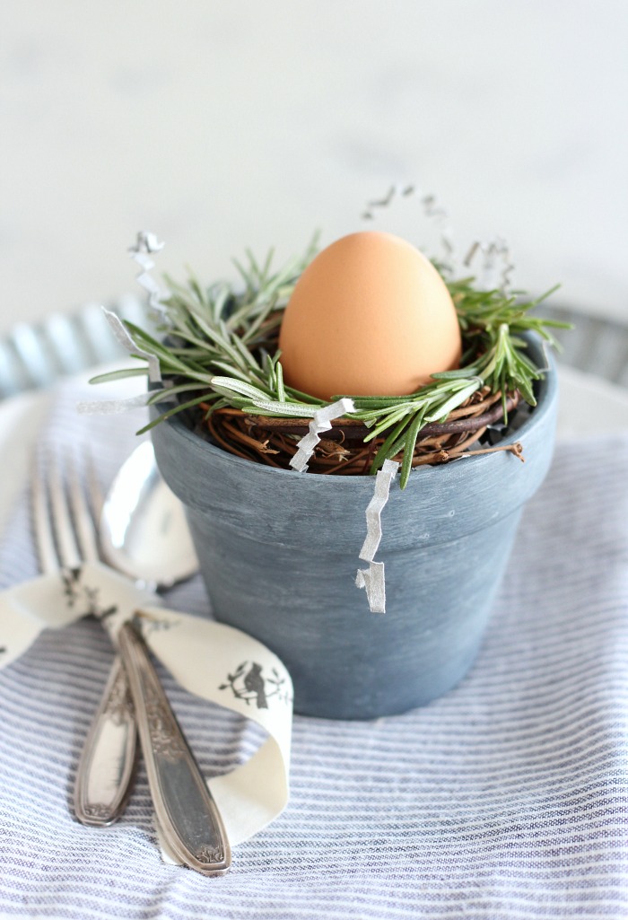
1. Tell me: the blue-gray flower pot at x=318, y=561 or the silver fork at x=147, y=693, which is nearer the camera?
The blue-gray flower pot.
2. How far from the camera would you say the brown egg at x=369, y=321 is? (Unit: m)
The brown egg at x=369, y=321 sits about 0.305 m away.
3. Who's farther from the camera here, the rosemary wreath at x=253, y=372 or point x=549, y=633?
Point x=549, y=633, I'd say.
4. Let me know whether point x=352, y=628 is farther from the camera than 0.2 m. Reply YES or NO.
YES
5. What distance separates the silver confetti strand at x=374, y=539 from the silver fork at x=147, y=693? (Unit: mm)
Looks like 103 mm.
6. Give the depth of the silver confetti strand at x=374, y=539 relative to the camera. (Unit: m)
Close to 0.281 m.
